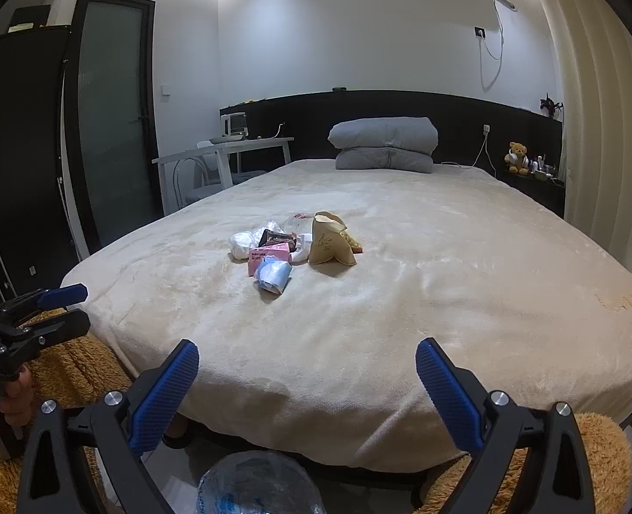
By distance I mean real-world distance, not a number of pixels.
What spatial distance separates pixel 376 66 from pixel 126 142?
1890mm

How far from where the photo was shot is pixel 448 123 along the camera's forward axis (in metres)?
1.676

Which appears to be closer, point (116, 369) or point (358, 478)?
point (116, 369)

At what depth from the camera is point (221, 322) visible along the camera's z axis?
13.24 inches

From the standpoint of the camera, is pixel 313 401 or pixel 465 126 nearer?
pixel 313 401

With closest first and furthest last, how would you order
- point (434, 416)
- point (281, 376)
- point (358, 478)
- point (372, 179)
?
1. point (434, 416)
2. point (281, 376)
3. point (358, 478)
4. point (372, 179)

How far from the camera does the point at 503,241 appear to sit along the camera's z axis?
47.8 centimetres

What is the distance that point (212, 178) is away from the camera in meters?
1.942

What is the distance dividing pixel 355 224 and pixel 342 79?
1.830 metres

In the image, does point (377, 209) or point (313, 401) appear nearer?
point (313, 401)

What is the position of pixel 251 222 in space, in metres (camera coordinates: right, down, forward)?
(-0.151, -0.083, 0.619)

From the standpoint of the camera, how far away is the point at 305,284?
379 millimetres

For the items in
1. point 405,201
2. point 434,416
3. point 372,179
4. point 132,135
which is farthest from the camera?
point 132,135

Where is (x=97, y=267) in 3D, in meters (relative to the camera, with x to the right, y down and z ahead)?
(-0.493, 0.017, 0.455)

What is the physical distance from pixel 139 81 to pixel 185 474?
208.9cm

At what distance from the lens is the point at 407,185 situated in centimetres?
104.3

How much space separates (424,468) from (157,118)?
213.7 cm

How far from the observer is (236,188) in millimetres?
1130

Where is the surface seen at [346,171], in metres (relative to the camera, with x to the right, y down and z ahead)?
(0.177, -0.483, 1.462)

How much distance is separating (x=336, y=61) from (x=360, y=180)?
1394 millimetres

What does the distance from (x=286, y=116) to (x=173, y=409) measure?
229.6 cm

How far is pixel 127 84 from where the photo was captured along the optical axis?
3.711ft

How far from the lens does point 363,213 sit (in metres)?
0.649
